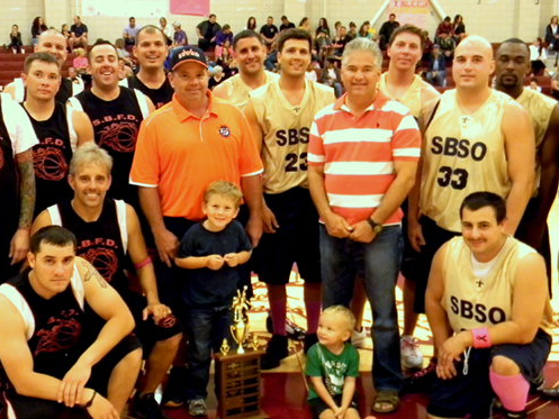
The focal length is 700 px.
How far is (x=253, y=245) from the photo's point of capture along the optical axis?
3.99 meters

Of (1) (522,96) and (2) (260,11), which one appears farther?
(2) (260,11)

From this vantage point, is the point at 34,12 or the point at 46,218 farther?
the point at 34,12

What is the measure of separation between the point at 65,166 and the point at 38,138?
0.21 metres

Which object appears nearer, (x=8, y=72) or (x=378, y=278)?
(x=378, y=278)

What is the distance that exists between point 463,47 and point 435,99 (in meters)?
0.39

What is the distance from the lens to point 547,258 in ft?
14.2

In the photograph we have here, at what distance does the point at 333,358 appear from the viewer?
368 centimetres

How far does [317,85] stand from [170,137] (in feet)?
3.65

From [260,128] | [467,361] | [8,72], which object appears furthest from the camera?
[8,72]

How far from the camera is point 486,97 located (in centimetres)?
377

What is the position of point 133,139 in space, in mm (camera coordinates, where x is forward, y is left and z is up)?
(4089, 865, 413)

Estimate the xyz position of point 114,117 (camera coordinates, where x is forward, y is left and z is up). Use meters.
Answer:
(4.06, 0.97, 0.54)

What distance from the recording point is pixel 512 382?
11.3ft

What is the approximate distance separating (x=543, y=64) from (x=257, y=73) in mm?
15898

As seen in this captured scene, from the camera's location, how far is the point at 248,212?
4168mm

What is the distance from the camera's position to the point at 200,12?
66.4 feet

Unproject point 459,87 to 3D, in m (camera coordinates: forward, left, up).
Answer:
(3.78, -0.96, 0.65)

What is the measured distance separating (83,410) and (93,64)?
78.8 inches

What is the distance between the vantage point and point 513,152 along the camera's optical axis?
368 cm

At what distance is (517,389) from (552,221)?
5759 millimetres

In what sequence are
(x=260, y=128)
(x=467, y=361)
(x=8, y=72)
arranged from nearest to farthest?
(x=467, y=361)
(x=260, y=128)
(x=8, y=72)

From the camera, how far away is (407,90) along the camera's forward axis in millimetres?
4390
